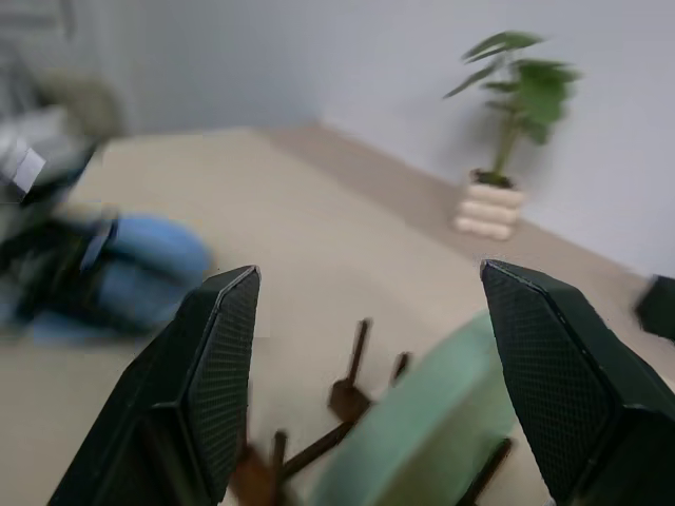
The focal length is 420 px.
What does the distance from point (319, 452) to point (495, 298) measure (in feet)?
0.754

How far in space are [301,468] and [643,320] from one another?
0.451m

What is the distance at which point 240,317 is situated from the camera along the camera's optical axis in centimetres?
8.6

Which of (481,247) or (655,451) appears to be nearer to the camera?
(655,451)

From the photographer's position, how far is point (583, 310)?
71 millimetres

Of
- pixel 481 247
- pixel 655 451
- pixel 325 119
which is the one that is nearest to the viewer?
pixel 655 451

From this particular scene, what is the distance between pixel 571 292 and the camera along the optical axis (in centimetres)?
7.5

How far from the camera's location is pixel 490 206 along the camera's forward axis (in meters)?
0.607

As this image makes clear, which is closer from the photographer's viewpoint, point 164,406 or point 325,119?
point 164,406

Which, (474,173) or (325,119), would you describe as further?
(325,119)

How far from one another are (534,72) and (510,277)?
0.560 meters

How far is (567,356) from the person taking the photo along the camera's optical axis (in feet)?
0.219

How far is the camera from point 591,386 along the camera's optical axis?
0.202 feet

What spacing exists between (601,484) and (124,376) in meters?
0.073

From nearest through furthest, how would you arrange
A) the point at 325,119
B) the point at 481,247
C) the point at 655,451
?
the point at 655,451
the point at 481,247
the point at 325,119

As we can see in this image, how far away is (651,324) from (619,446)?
54.1cm

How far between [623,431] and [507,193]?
0.590 m

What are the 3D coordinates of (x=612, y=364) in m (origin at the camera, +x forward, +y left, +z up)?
(0.062, -0.042, -0.016)

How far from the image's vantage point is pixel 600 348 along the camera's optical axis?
0.064m

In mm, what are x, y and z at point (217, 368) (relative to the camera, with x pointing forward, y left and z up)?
(70, 19, -19)

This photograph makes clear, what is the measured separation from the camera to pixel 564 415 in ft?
0.221

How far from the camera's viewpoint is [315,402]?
33.2cm

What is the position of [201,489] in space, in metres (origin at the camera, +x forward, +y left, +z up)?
(0.067, 0.021, -0.038)
